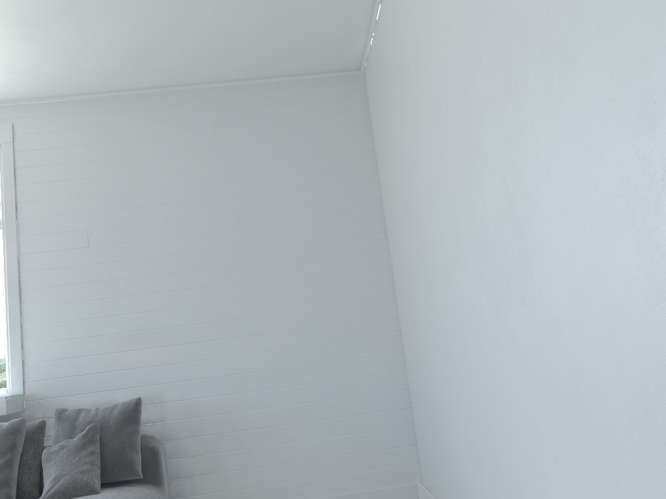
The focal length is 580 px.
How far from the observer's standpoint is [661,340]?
1.40 meters

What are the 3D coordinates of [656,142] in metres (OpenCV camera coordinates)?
(0.75, -0.27, 1.33)

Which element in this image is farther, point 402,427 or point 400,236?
point 402,427

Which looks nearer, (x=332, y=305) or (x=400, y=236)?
(x=400, y=236)

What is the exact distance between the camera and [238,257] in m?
4.84

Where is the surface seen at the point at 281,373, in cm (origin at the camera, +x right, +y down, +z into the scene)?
(-42, 93, 471)

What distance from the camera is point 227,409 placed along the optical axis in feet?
15.2

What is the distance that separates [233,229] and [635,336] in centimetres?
377

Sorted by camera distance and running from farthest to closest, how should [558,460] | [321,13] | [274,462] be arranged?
1. [274,462]
2. [321,13]
3. [558,460]

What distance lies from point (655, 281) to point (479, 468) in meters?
1.92

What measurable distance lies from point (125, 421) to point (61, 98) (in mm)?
2797

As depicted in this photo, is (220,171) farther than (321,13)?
Yes

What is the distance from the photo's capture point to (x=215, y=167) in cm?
495

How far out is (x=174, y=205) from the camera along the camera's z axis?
487cm

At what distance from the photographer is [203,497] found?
4.52m

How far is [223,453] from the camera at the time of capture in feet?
15.0

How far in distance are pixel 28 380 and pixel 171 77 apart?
8.93 ft

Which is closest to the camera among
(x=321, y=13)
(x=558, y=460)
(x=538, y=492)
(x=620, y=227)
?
(x=620, y=227)

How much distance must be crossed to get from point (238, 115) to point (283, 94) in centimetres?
44

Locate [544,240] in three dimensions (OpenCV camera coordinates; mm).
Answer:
(718, -68, 1957)

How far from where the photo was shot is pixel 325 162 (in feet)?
16.5

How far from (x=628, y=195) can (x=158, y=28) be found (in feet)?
12.0

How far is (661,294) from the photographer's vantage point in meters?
1.37
